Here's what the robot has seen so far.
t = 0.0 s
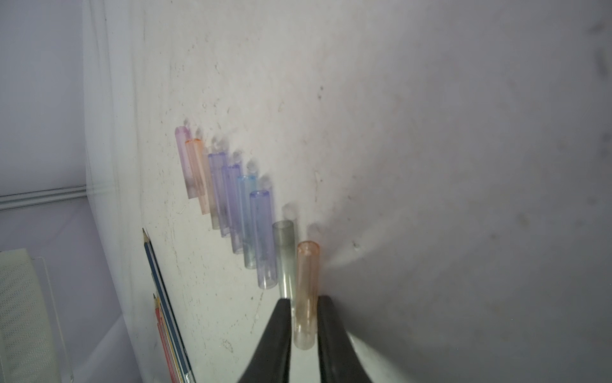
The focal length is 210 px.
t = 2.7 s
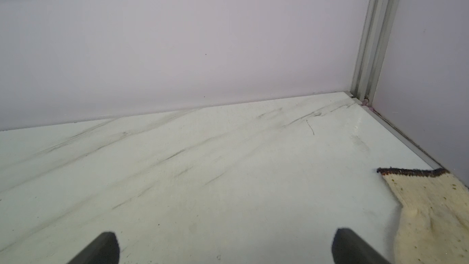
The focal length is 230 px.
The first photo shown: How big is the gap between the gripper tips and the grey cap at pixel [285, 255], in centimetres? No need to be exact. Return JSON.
{"value_cm": 2}

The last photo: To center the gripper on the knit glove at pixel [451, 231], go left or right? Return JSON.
{"value": "right"}

